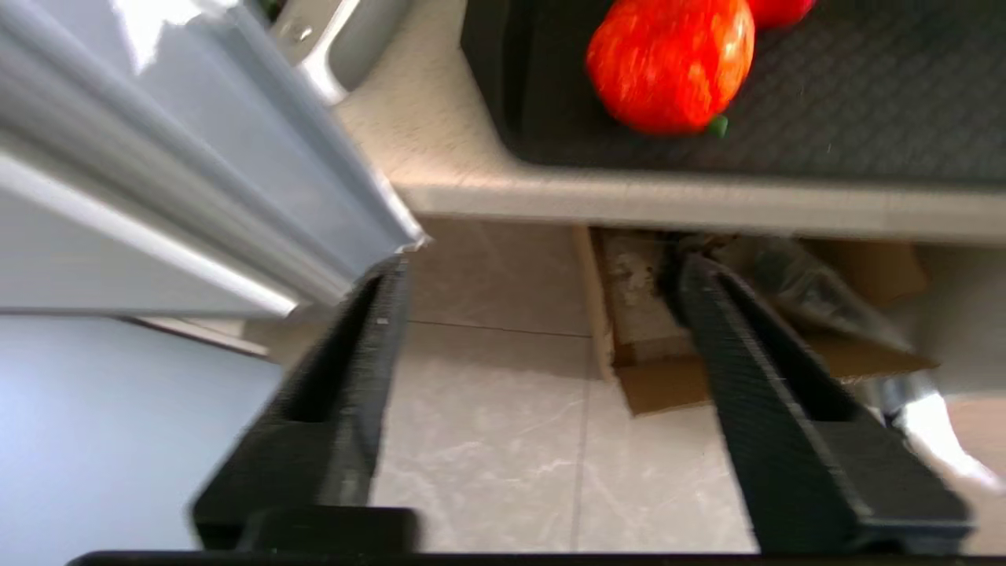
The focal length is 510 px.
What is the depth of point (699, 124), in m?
0.25
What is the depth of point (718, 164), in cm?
27.5
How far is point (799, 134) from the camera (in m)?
0.27
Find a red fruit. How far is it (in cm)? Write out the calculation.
Pixel: (672, 45)
Edge pixels: (586, 67), (749, 67)
Size in the image = 749 - 586 = 163 px
Actual size ~ 7.8 cm
Depth = focal length * actual size / size in the image = 510 * 7.8 / 163 = 24.4 cm
